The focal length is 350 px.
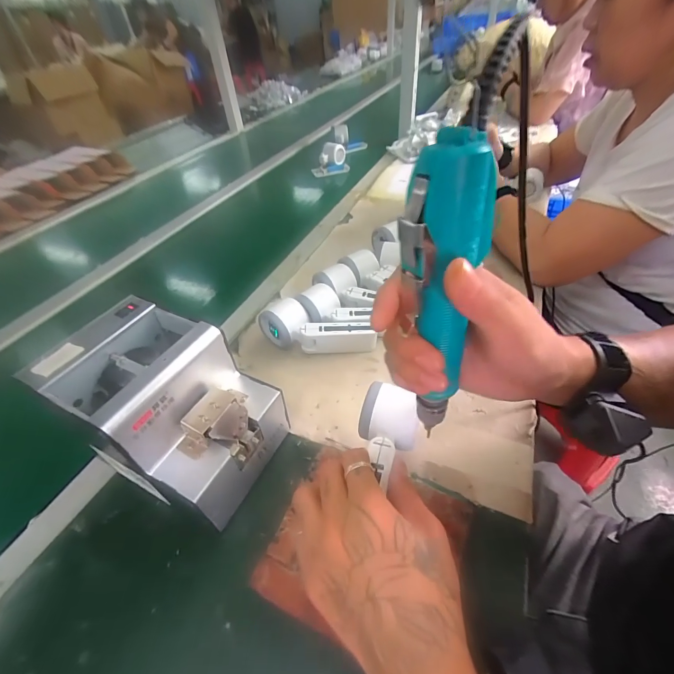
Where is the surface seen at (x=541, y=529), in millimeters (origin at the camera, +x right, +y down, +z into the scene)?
(256, 241, 436)

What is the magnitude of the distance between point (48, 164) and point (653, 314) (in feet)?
4.928

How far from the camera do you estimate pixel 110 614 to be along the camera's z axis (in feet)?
0.953

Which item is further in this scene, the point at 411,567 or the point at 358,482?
the point at 358,482

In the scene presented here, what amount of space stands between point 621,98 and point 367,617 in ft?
2.826

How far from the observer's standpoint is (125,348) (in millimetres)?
339

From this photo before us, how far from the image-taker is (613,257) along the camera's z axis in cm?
50.5

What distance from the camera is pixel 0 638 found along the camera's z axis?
10.78 inches

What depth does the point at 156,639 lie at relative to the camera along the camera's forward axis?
28.0 centimetres

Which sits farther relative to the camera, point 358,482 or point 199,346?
point 199,346

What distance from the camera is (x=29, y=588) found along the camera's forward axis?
0.296 metres

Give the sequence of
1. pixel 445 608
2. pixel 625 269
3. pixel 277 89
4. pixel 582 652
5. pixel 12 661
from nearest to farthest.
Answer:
pixel 445 608 → pixel 12 661 → pixel 582 652 → pixel 625 269 → pixel 277 89

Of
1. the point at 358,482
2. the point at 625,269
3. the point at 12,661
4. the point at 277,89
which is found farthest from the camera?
the point at 277,89

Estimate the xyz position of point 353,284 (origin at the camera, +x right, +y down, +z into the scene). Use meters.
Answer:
(0.026, -0.080, 0.533)

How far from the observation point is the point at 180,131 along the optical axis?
4.632 feet

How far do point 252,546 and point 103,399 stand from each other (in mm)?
197

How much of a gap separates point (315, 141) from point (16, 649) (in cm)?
133.2

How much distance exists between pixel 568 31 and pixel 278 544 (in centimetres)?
160.2

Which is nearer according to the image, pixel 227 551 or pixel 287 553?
pixel 287 553

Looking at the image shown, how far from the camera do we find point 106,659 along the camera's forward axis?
10.77 inches

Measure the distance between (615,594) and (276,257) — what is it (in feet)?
4.298

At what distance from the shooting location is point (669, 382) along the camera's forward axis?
0.275 m

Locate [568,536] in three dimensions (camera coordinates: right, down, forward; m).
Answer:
(0.284, 0.245, 0.427)
